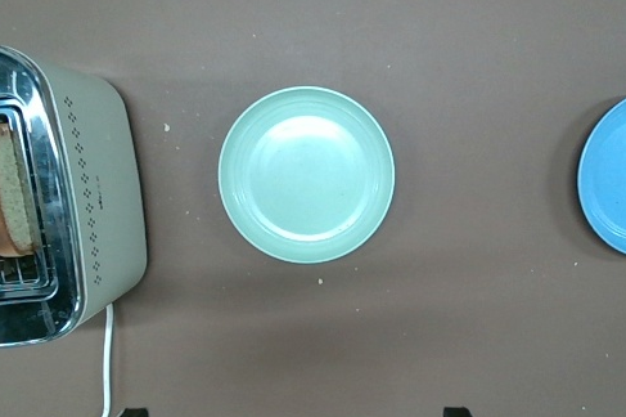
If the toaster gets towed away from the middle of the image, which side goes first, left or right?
left
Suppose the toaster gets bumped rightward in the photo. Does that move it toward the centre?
yes
